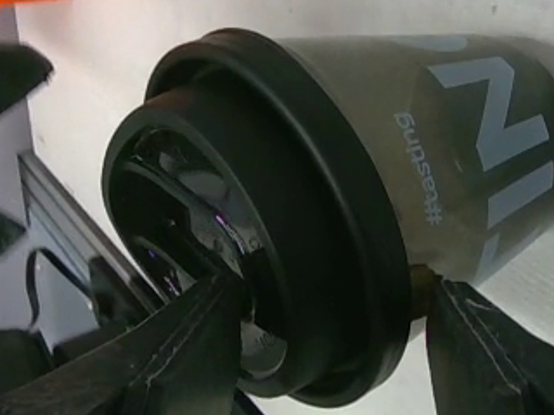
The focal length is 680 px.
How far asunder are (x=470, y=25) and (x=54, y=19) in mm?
412

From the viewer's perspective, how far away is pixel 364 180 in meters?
0.125

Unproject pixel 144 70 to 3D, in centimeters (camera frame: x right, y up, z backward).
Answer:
(-8.0, 8.4, -42.1)

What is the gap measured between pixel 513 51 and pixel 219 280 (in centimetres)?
11.0

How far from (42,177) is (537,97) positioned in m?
0.586

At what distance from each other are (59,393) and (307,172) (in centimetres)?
6.1

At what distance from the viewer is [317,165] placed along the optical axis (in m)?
0.125

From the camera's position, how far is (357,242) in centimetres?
12.5

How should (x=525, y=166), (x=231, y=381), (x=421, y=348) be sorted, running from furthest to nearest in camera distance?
(x=421, y=348) → (x=525, y=166) → (x=231, y=381)

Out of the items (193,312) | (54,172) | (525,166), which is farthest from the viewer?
(54,172)

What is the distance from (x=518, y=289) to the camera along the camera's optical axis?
222mm

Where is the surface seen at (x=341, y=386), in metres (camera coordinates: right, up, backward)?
(0.014, -0.037, -0.144)

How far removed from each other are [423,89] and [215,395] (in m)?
0.076

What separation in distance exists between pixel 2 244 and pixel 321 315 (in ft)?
0.308

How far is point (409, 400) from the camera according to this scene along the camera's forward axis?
289mm

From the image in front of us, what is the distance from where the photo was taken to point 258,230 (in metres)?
0.125

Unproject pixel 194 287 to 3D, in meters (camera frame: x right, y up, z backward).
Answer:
(-0.015, -0.015, -0.133)

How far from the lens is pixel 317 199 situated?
128 millimetres

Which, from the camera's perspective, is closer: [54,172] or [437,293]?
[437,293]

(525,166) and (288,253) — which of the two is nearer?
(288,253)

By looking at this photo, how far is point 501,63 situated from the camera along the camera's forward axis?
0.174 meters

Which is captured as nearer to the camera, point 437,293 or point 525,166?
point 437,293

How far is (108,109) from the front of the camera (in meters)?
0.490
